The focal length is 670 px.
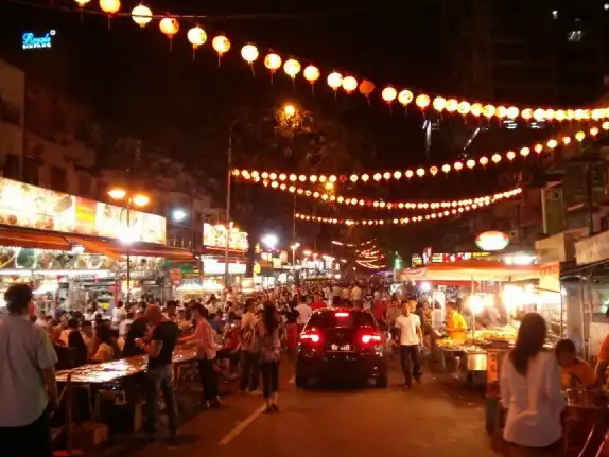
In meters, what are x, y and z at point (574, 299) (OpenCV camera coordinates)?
(7.95, 2.09, 19.41)

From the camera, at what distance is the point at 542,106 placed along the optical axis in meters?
14.3

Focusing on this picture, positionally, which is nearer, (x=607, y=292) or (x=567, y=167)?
(x=607, y=292)

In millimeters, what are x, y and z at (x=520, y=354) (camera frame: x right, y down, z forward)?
(1702, 995, 5202)

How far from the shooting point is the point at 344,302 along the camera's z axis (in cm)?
2883

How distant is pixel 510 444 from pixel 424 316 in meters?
18.8

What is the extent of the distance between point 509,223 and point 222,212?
17.9m

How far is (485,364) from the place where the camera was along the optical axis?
45.1 ft

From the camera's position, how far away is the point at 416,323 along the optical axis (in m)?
15.1

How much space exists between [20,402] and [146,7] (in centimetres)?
667

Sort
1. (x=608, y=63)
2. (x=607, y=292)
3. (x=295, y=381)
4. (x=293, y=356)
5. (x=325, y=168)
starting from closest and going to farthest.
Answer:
(x=295, y=381), (x=607, y=292), (x=293, y=356), (x=325, y=168), (x=608, y=63)

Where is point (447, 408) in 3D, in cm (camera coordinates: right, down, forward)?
(263, 332, 1217)

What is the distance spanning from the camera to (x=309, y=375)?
14.7 meters

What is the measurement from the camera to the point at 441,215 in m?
32.1

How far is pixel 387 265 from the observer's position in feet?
216

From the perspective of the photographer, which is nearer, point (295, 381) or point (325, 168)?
point (295, 381)

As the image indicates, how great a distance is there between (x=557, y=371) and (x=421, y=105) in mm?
9662

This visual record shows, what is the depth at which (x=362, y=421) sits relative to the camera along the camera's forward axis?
10.9 metres

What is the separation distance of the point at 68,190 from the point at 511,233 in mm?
21885

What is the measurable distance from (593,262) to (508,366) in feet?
33.6

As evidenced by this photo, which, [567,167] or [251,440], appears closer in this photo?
[251,440]

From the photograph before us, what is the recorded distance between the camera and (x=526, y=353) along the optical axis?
5170 mm

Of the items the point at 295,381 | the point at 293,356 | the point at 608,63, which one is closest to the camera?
the point at 295,381
